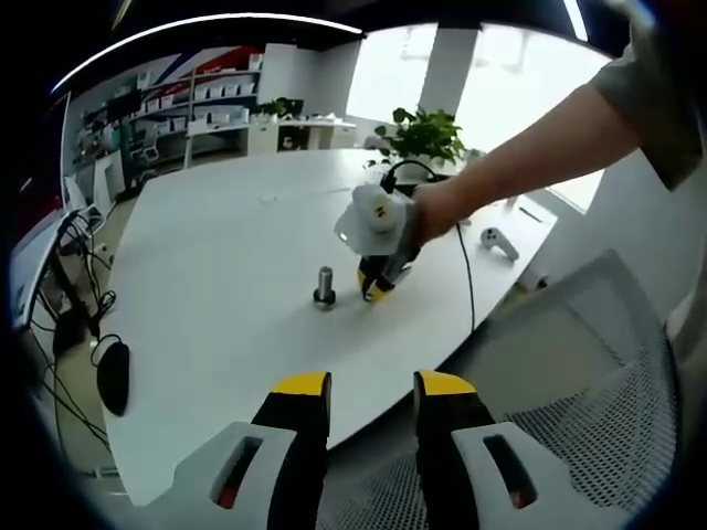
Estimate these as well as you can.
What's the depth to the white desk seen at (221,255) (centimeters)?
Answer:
Approx. 39.4 centimeters
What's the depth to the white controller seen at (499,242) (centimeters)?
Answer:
Approx. 59.5 centimeters
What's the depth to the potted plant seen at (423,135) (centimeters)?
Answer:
Approx. 90.3 centimeters
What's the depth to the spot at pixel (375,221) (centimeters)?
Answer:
Approx. 21.3 centimeters
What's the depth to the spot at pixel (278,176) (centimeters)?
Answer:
Approx. 76.9 centimeters
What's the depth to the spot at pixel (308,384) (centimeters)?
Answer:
Approx. 9.0 centimeters
